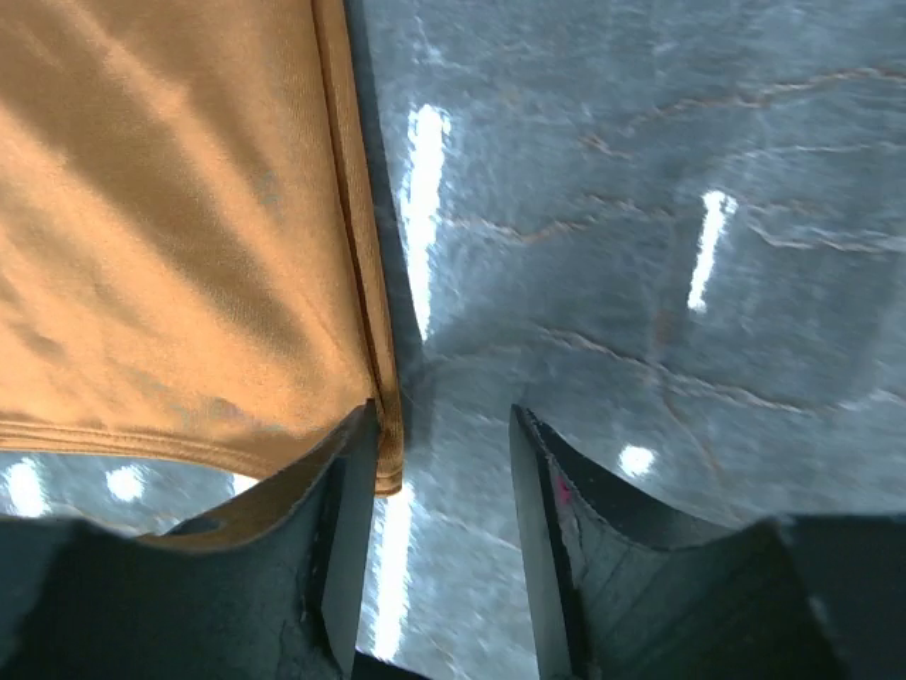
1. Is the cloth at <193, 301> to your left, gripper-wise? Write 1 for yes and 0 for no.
1
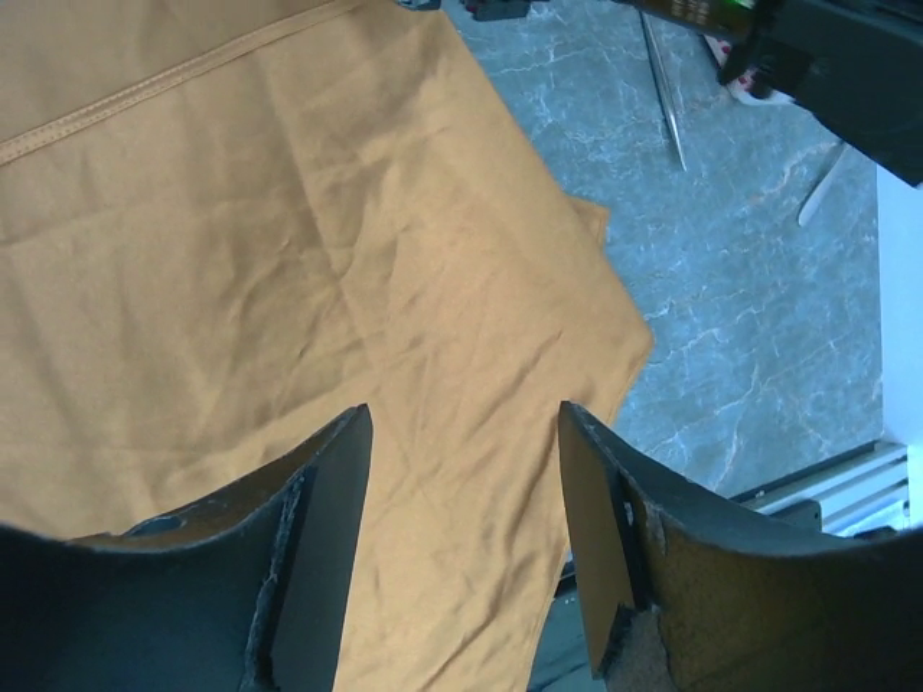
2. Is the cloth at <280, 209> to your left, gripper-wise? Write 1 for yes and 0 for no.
1
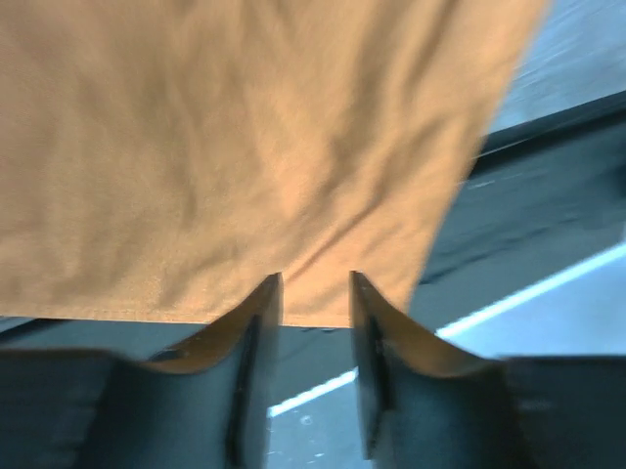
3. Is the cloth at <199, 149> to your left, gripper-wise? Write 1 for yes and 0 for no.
1
